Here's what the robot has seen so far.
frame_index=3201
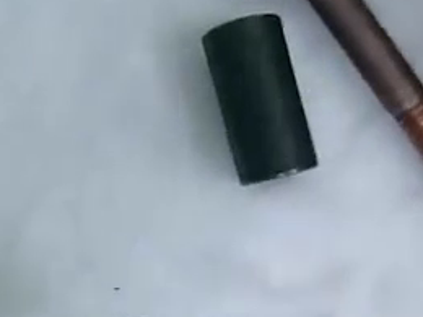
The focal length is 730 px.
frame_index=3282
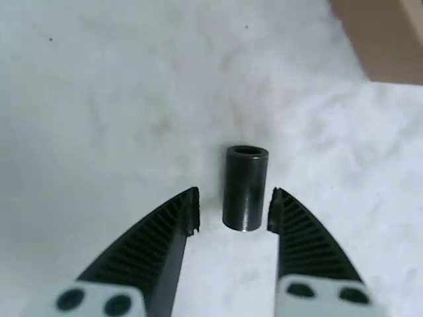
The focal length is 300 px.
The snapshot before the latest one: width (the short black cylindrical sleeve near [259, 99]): 18 millimeters
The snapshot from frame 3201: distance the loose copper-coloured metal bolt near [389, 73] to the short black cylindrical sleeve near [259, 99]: 32 millimeters
